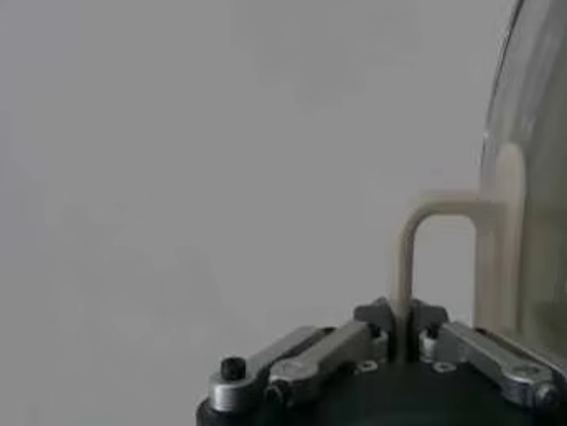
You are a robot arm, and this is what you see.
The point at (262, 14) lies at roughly 53 cm from the camera.
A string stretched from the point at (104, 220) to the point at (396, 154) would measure 30 cm.
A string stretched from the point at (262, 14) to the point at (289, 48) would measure 4 cm.
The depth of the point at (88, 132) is 56 cm.
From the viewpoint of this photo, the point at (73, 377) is 59 cm away.
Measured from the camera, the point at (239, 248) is 55 cm away.
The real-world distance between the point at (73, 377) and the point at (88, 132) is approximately 24 cm.
